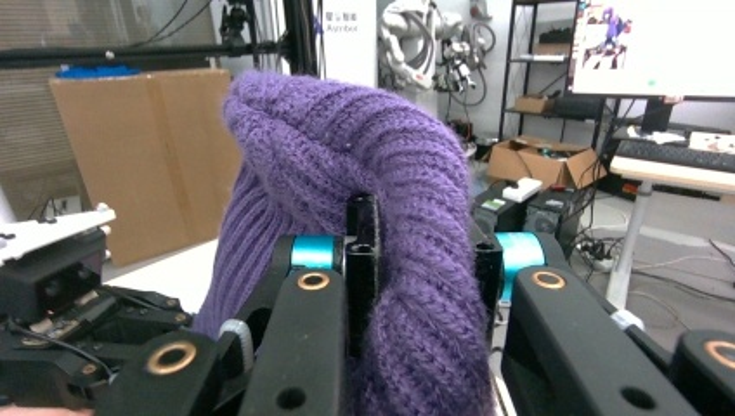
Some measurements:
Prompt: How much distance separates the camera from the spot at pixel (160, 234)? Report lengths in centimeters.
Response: Approximately 195.5 cm

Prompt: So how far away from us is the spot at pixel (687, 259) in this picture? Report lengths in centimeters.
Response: Approximately 181.4 cm

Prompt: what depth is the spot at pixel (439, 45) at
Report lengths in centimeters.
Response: Approximately 296.8 cm

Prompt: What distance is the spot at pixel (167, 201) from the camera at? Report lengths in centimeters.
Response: Approximately 192.4 cm

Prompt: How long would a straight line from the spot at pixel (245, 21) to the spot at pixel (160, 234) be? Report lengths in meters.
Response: Approximately 1.252 m

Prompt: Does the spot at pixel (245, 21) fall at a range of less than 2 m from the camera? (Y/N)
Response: Y

